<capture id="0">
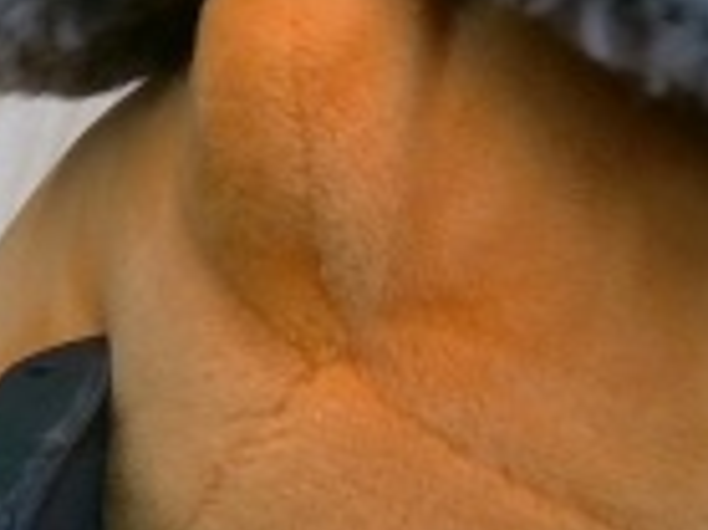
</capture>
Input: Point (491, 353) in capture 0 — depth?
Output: Estimated at 0.080 m.
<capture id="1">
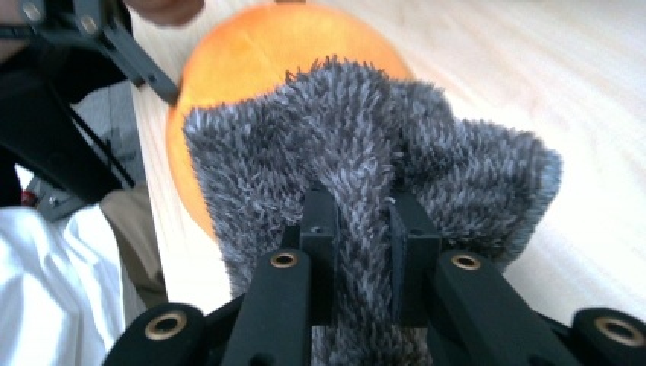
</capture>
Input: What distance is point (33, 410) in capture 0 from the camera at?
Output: Maybe 0.081 m.
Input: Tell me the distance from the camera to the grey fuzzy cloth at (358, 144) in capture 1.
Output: It's roughly 0.084 m from the lens.
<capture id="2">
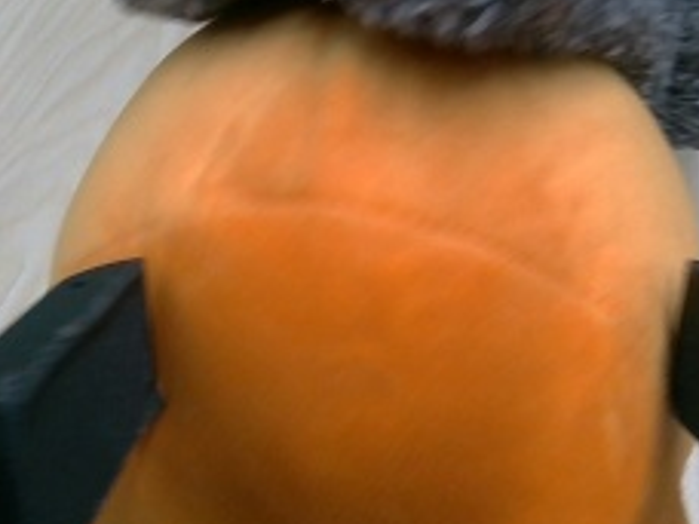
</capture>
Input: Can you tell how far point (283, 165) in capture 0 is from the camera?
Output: Its depth is about 0.078 m.
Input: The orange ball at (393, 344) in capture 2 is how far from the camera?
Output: I'd estimate 0.079 m.
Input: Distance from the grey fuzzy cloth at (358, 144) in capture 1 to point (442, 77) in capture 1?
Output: That's roughly 0.175 m.
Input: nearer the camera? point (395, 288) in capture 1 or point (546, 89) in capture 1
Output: Point (395, 288) in capture 1 is in front.
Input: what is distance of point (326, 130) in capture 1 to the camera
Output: That's 0.087 m.
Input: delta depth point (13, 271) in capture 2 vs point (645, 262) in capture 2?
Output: About 0.125 m further away.
